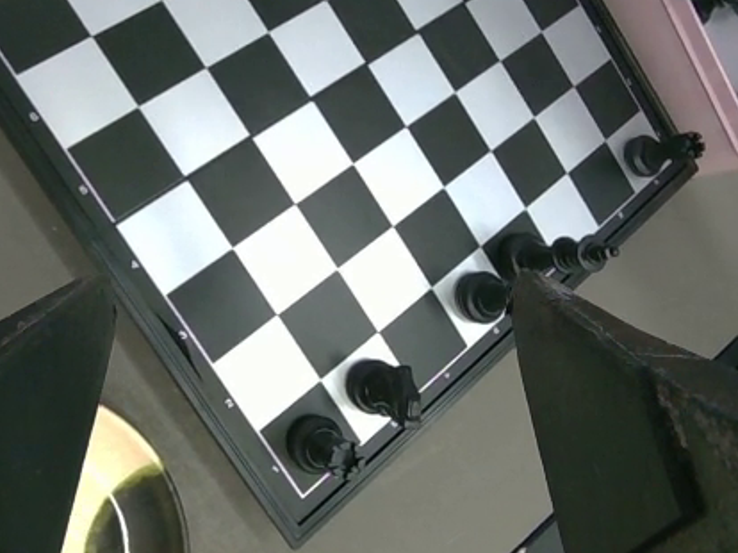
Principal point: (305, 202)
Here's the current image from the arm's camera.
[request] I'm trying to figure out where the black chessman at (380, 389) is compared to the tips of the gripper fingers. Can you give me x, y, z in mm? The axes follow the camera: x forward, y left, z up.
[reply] (150, -31, -61)
